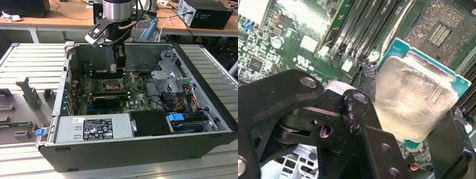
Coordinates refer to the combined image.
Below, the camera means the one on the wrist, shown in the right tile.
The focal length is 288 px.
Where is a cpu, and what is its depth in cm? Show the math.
Pixel: (416, 91)
Endpoints: (376, 75), (442, 115)
Apparent size = sqrt((442 - 376)**2 + (115 - 75)**2) = 77 px
Real size ~ 4.1 cm
Depth = focal length * real size / apparent size = 288 * 4.1 / 77 = 15.3 cm
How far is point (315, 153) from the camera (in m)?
0.355
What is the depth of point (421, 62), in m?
0.137
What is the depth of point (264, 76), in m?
0.279
